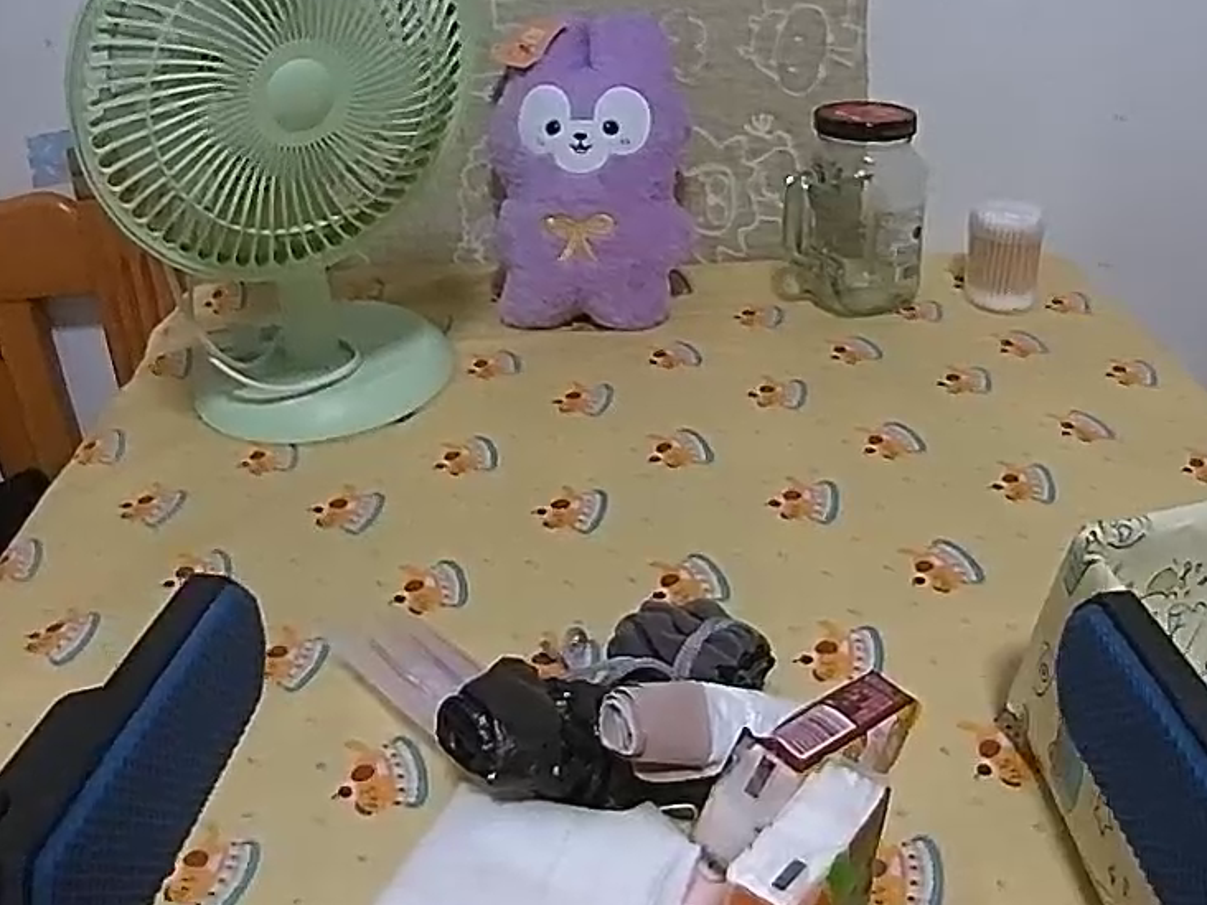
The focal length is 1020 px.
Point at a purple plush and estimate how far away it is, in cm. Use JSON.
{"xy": [587, 180], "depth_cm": 67.4}
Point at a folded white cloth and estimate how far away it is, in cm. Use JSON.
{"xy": [538, 897], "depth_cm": 26.2}
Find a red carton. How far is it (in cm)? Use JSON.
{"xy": [835, 724], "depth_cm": 28.2}
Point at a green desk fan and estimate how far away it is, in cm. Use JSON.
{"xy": [274, 139], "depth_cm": 45.9}
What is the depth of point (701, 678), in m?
0.350
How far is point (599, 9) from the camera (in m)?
0.733
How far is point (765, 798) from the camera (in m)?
0.264
